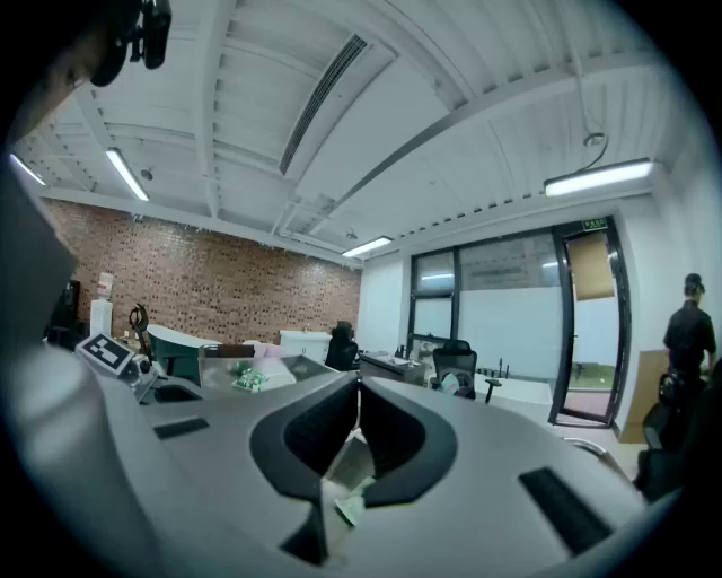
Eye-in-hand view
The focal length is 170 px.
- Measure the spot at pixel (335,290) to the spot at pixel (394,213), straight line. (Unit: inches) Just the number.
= 89.1
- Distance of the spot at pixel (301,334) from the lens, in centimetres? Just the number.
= 348.1
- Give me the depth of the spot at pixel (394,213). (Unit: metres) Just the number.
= 2.630
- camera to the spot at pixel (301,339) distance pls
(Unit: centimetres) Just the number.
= 330.9
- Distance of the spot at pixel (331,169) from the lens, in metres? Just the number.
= 1.402
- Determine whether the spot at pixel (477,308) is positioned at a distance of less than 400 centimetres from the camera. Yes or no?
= Yes
